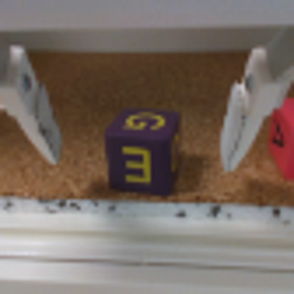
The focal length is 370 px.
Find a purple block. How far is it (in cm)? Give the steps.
Position in the image: (141, 145)
Endpoints: (141, 110), (141, 190)
Apparent size = 190 - 110 = 80 px
Actual size ≈ 4.5 cm
Depth = focal length · actual size / apparent size = 370 · 4.5 / 80 = 20.8 cm
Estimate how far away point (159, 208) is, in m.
0.204
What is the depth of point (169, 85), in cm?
35.4
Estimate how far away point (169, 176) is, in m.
0.198
